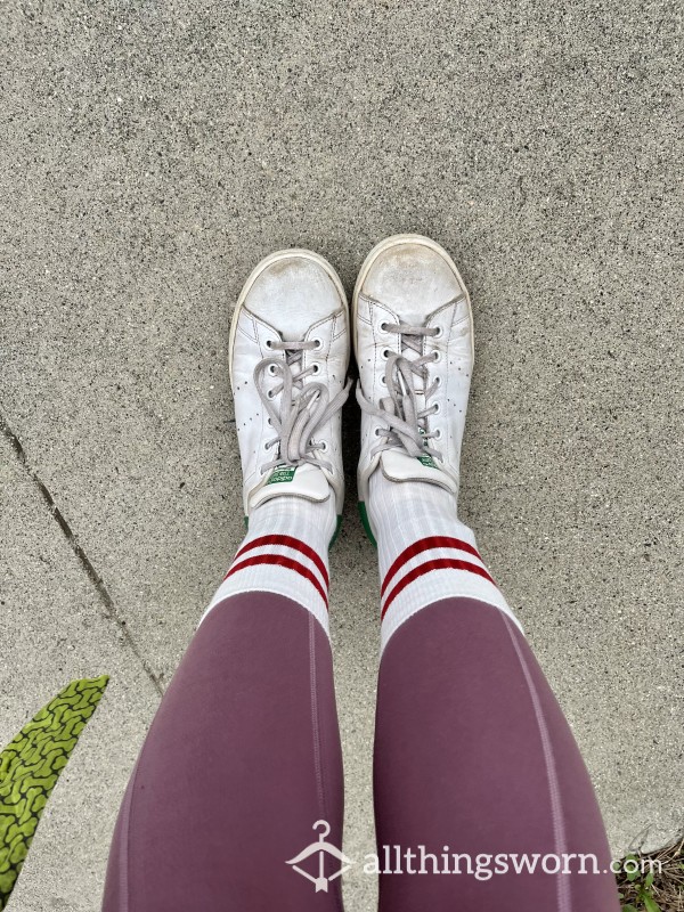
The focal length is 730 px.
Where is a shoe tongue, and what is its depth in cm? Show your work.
Position in the image: (293, 485)
Edges: (254, 491), (327, 480)
Span in pixels = sqrt((327 - 254)^2 + (491 - 480)^2) = 74 px
Actual span ≈ 5.9 cm
Distance = focal length * actual span / span in pixels = 730 * 5.9 / 74 = 58.2 cm
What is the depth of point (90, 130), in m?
0.598
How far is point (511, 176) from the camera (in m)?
0.598
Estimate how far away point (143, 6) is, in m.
0.581
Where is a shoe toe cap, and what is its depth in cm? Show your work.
Position in the image: (412, 279)
Edges: (364, 278), (462, 283)
Span in pixels = sqrt((462 - 364)^2 + (283 - 278)^2) = 98 px
Actual span ≈ 8.3 cm
Distance = focal length * actual span / span in pixels = 730 * 8.3 / 98 = 61.8 cm
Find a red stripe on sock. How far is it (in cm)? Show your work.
Position in the image: (433, 567)
Edges: (388, 595), (477, 564)
Span in pixels = sqrt((477 - 388)^2 + (595 - 564)^2) = 94 px
Actual span ≈ 6.4 cm
Distance = focal length * actual span / span in pixels = 730 * 6.4 / 94 = 49.7 cm
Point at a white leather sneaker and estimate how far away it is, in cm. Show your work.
Position in the image: (410, 363)
Edges: (372, 538), (413, 235)
Span in pixels = sqrt((413 - 372)^2 + (538 - 235)^2) = 306 px
Actual span ≈ 26.4 cm
Distance = focal length * actual span / span in pixels = 730 * 26.4 / 306 = 63.0 cm
